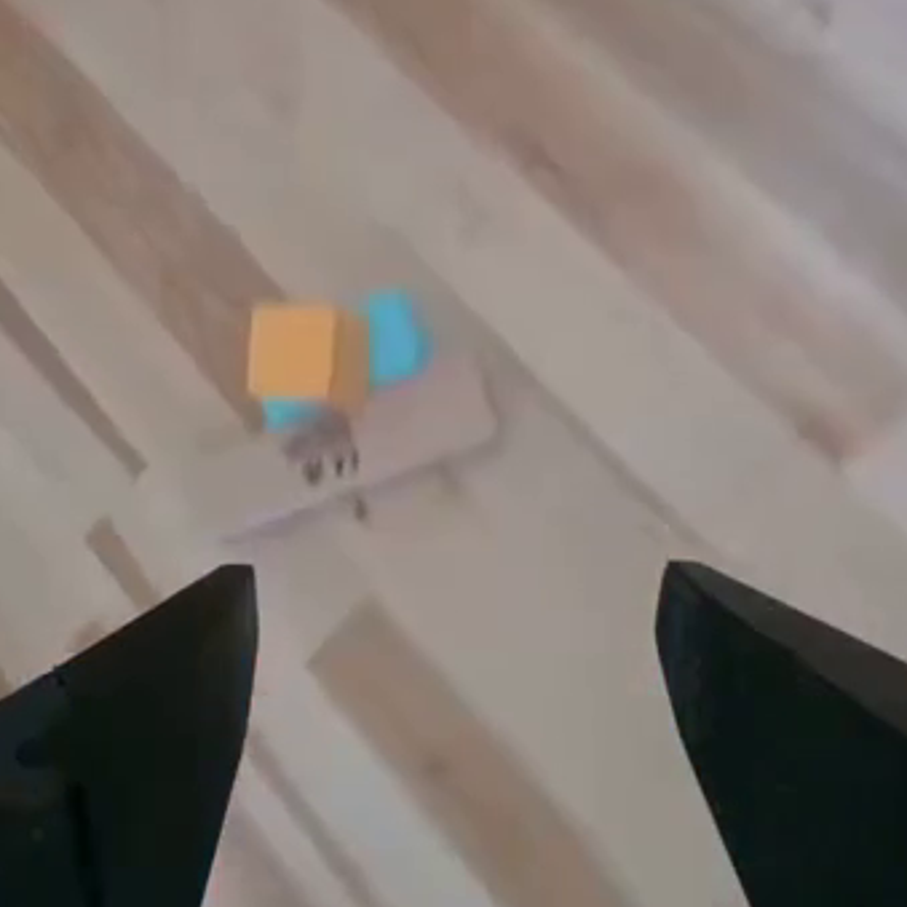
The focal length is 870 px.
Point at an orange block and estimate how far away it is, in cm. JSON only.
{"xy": [306, 338], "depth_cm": 27.6}
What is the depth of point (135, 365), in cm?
35.7
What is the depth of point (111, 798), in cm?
6.3
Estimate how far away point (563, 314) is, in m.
0.291
